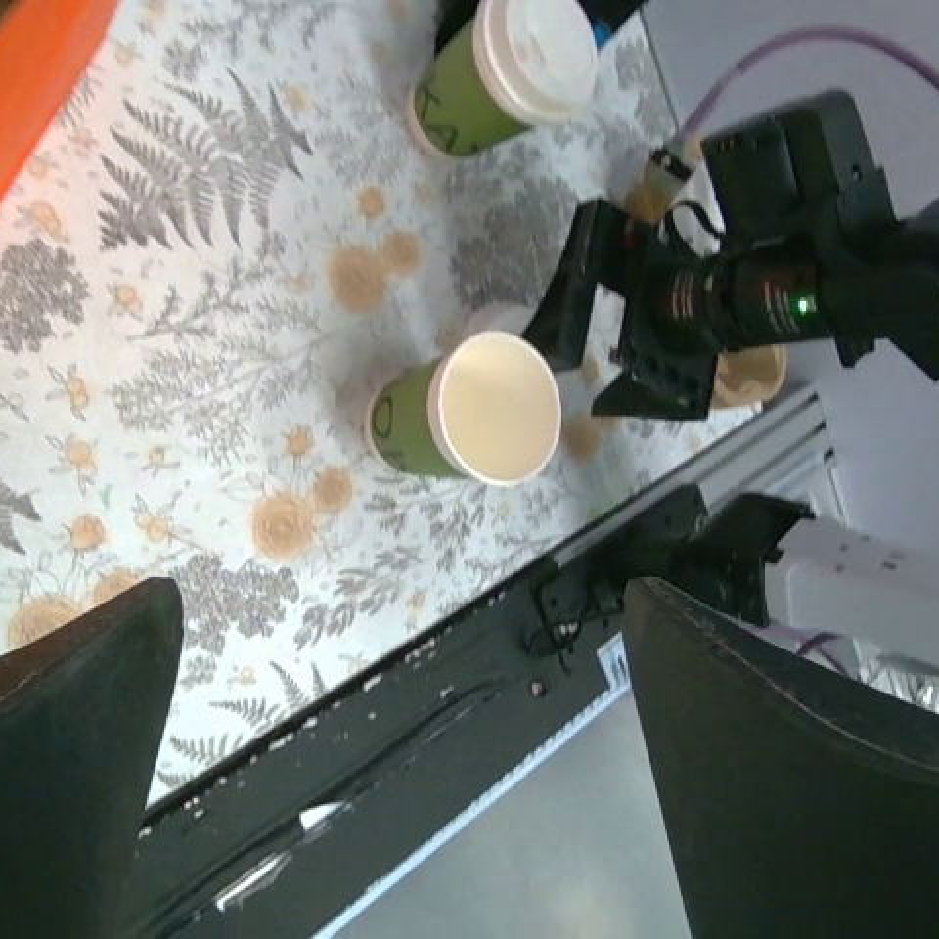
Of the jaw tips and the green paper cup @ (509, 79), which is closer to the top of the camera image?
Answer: The green paper cup @ (509, 79) is closer to the top edge than the jaw tips.
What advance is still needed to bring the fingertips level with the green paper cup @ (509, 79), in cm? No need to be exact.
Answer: The remaining forward travel before the fingers are even with the green paper cup @ (509, 79) is 42 centimeters.
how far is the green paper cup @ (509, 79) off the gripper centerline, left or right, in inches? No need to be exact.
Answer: I need to move sideways to line up with the green paper cup @ (509, 79), and the move is 2 inches right.
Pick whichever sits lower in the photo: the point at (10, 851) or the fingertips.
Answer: In the photo, the point at (10, 851) appears lower than the fingertips.
